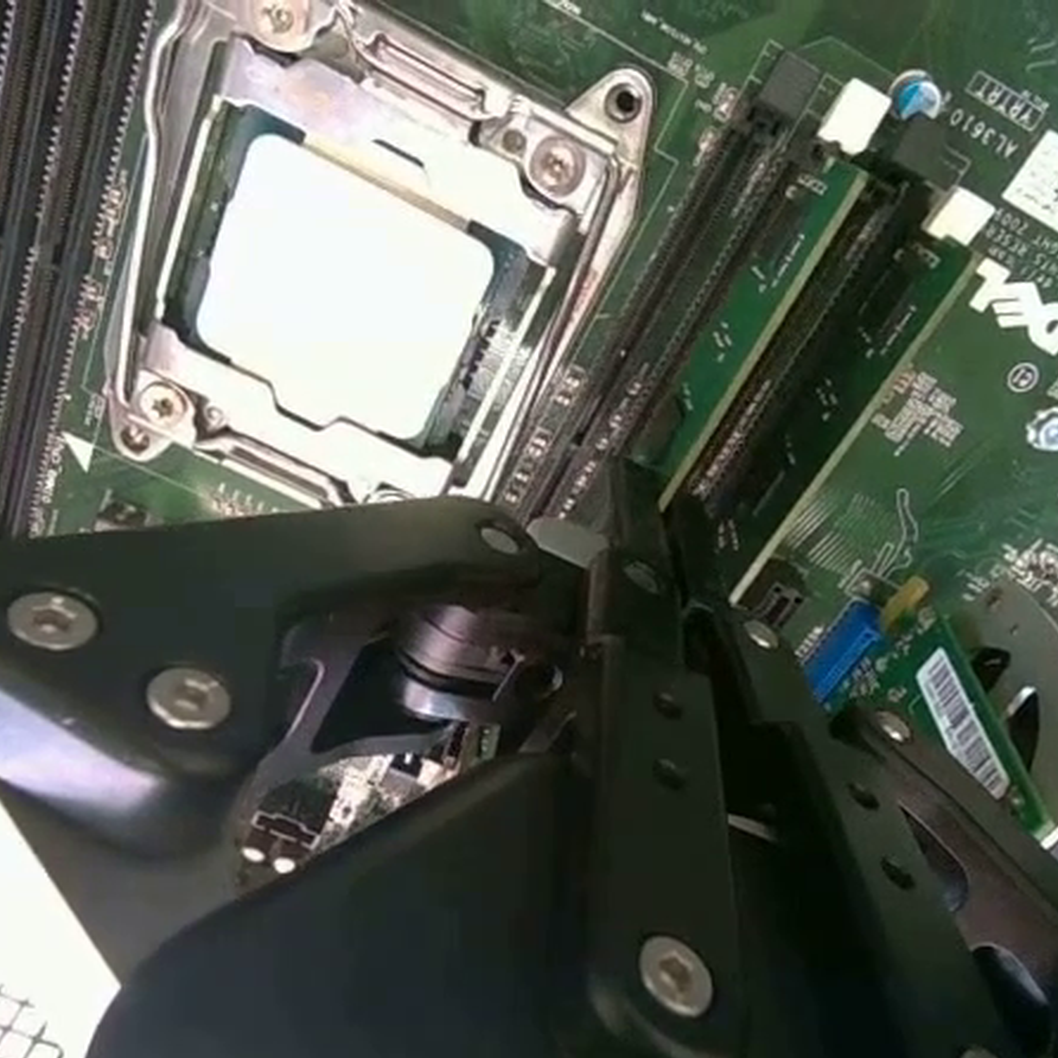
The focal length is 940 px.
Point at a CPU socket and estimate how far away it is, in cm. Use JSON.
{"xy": [394, 231], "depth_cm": 15.2}
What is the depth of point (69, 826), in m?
0.070
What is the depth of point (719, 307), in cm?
15.9
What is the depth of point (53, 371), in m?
0.173
